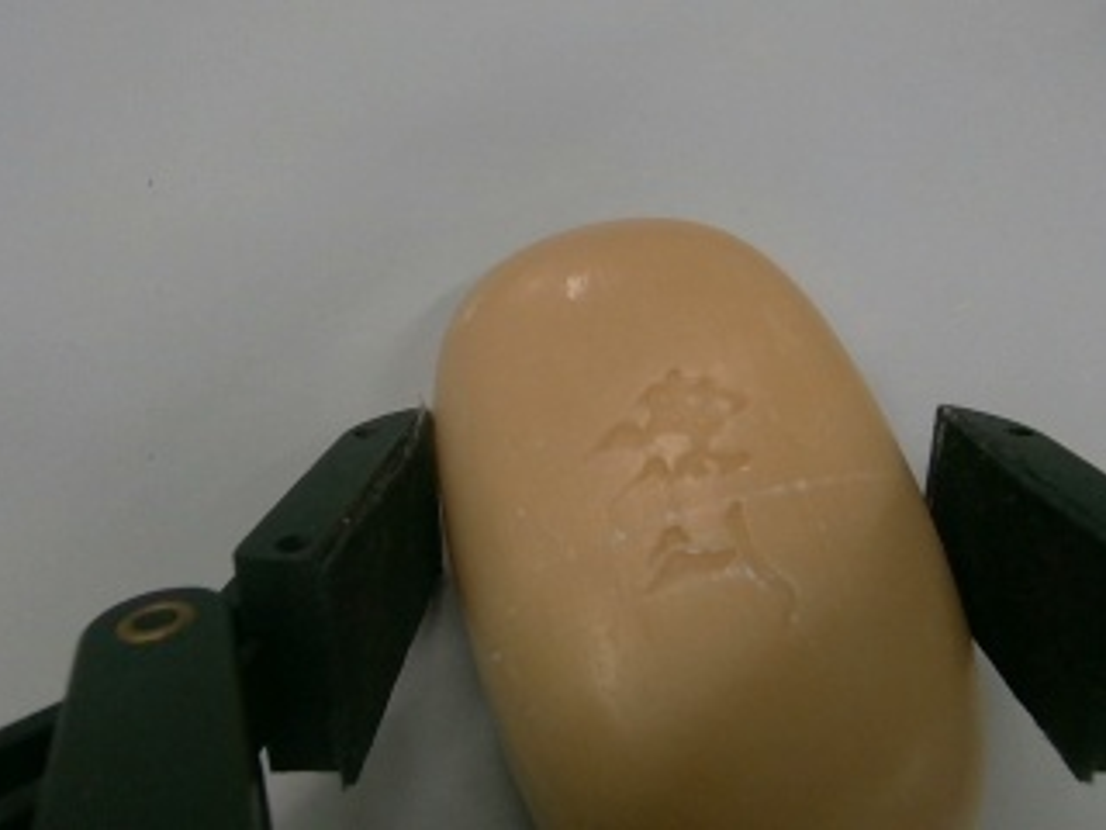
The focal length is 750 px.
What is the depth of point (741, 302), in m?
0.09
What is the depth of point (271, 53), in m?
0.14
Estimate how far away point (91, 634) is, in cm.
6.2
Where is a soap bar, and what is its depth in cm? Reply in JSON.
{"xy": [710, 596], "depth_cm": 7.3}
